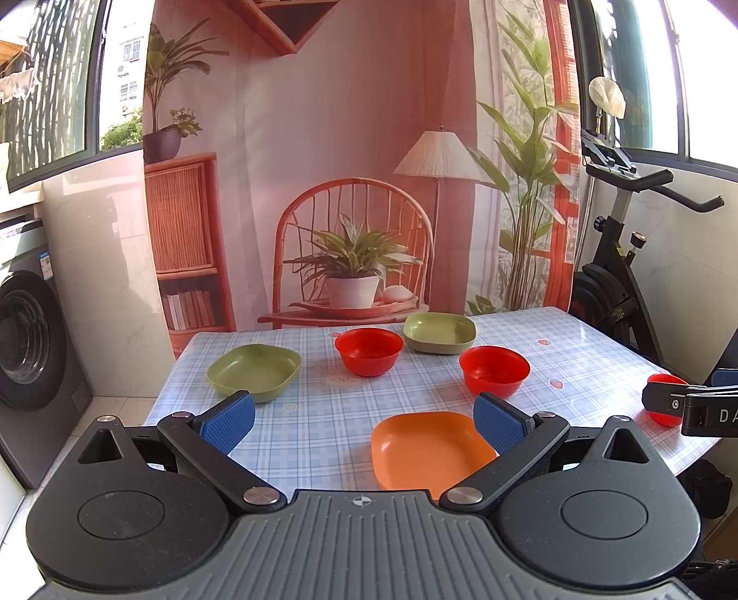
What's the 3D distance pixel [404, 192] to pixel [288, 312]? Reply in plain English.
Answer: ~44.0 centimetres
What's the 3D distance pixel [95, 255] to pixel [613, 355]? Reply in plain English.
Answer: ~168.6 centimetres
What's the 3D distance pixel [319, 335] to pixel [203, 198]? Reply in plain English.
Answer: ~44.6 centimetres
